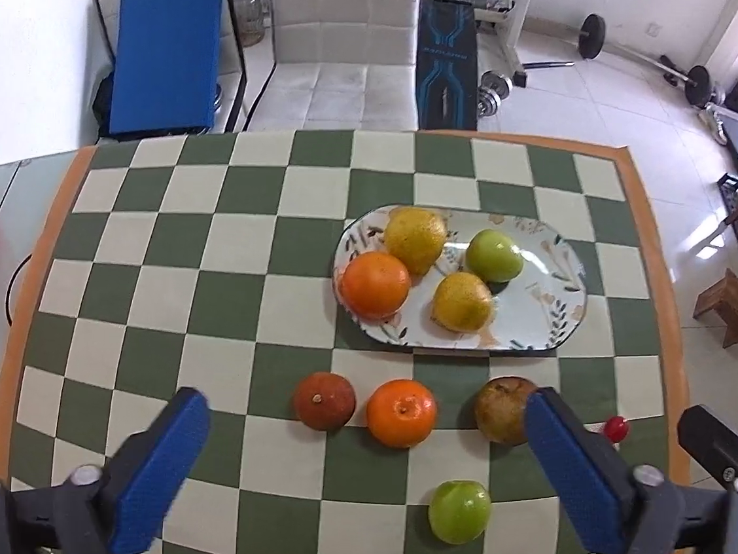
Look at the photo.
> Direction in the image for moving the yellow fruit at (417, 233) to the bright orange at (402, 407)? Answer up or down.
down
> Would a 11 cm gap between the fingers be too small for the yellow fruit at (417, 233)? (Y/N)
N
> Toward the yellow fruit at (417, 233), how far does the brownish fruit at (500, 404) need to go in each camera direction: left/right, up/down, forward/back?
left by 6.7 cm, up by 15.1 cm and forward by 5.7 cm
